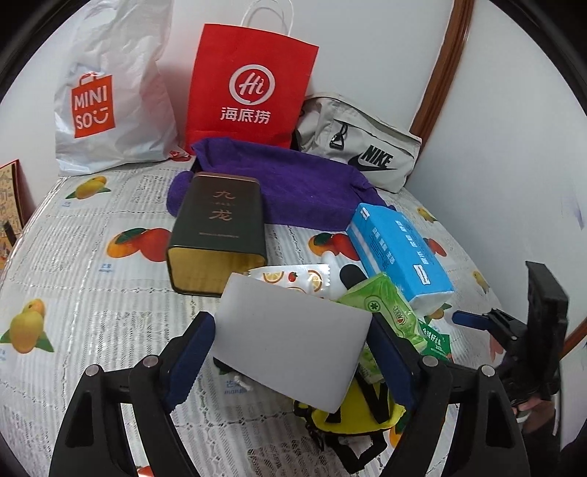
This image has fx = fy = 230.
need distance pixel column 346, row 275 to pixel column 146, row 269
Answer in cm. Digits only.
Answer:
19.4
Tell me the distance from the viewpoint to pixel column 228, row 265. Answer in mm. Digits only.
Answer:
172
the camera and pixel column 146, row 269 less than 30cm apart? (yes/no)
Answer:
Yes.
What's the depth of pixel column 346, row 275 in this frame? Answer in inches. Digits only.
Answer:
7.6
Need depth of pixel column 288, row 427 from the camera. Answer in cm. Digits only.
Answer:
13.2
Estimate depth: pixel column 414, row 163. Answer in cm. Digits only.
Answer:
52.3
